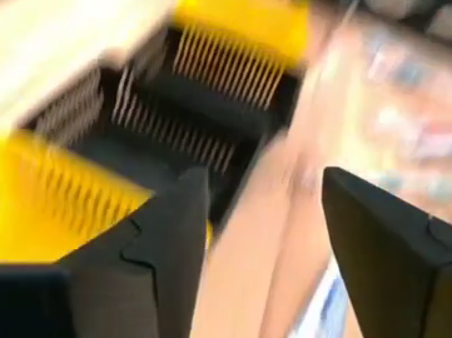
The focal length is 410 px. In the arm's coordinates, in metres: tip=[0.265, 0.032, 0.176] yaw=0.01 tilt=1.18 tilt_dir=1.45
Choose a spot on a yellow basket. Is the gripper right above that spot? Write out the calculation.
Yellow basket: pixel (29, 202)
Going straight down, the gripper lands: below the picture
Gap right in the picture ~ -0.103 m
Gap up in the picture ~ 0.097 m
Picture right, in the arm's axes = (cos(yaw), sin(yaw)) = (cos(0.01), sin(0.01)) = (1.000, 0.010)
Picture up, in the arm's axes = (-sin(yaw), cos(yaw)) = (-0.010, 1.000)
Move = gap right * picture right + gap up * picture up = -0.103 * (1.000, 0.010) + 0.097 * (-0.010, 1.000) = (-0.104, 0.096) m
Target = tip + move = (0.265, 0.032) + (-0.104, 0.096) = (0.161, 0.128) m
Distance to move = sqrt((-0.104)**2 + 0.096**2) = 0.142 m
Lined up (within 0.02 m)? 0.142 >= 0.02, so no
